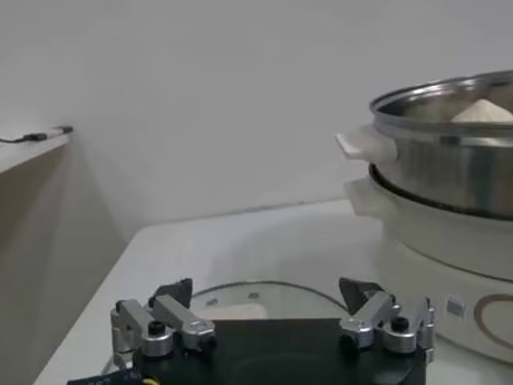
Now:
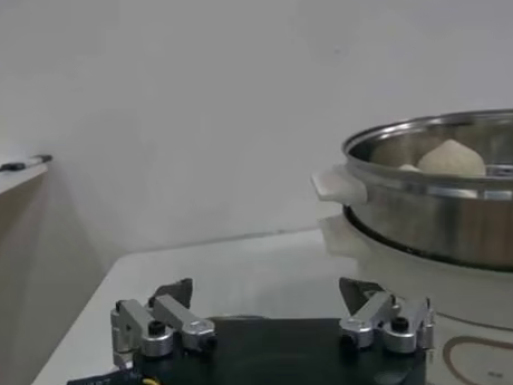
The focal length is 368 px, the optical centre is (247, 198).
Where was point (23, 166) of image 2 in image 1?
[45, 137]
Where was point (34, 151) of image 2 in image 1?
[54, 121]
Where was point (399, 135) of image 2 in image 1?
[429, 97]
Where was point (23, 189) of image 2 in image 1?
[45, 159]
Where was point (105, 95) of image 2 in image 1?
[124, 64]
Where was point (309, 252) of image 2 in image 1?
[330, 222]
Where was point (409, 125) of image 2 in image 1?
[440, 87]
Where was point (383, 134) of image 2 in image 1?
[411, 96]
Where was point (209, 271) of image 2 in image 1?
[229, 240]
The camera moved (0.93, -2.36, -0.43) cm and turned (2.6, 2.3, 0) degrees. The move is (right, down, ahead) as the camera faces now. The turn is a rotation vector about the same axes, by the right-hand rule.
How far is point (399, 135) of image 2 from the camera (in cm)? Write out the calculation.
In image 1: (429, 97)
Lens distortion: small
With the camera's turn undone = (429, 97) rotated by (-2.6, -2.3, 0) degrees = (409, 116)
Shift in y = 116 - 135 = -19 px
Pixels from centre = 116 - 198 = -82 px
Depth = (focal length * move down - pixels from centre * move ahead) / shift = (368 * (-2.36) - (-82) * (-0.43)) / (-19) = (-868.48 - 35.26) / (-19) = -903.74 / (-19) = 47.6 cm
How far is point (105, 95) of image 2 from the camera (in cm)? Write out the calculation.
In image 1: (124, 64)
Lens distortion: small
With the camera's turn undone = (124, 64) rotated by (-2.6, -2.3, 0) degrees = (109, 81)
Shift in y = 81 - 95 = -14 px
Pixels from centre = 81 - 198 = -117 px
Depth = (focal length * move down - pixels from centre * move ahead) / shift = (368 * (-2.36) - (-117) * (-0.43)) / (-14) = (-868.48 - 50.31) / (-14) = -918.79 / (-14) = 65.6 cm
